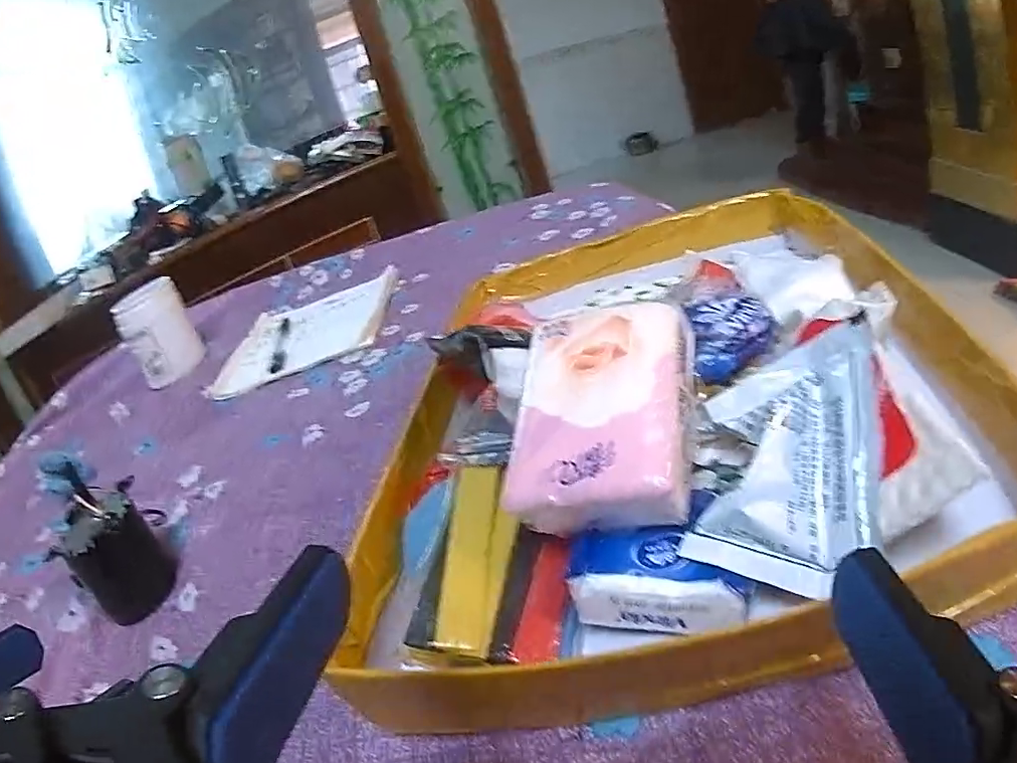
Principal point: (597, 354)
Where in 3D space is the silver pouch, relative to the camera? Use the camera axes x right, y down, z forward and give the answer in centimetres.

6.2, 3.0, 17.3

